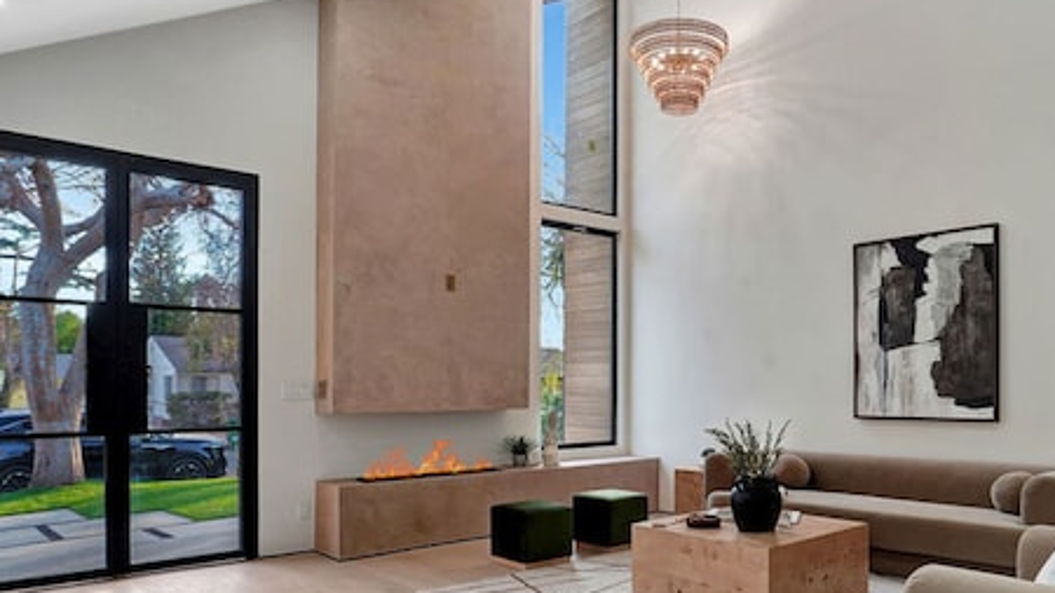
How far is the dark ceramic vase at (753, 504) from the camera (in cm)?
450.0
